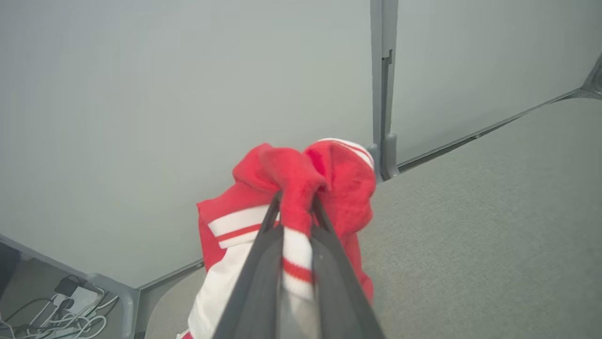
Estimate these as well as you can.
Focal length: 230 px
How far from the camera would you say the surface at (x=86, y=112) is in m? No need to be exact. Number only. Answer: 0.40
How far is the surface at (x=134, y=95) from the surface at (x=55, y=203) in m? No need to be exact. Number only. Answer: 0.31
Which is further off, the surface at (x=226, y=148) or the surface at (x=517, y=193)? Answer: surface at (x=226, y=148)
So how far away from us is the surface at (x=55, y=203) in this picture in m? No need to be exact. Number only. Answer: 0.47
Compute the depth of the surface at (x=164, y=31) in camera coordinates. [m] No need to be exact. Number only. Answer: 0.38
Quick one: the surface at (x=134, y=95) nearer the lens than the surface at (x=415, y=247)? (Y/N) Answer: N.
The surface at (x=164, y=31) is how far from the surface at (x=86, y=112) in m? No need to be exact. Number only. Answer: 0.20
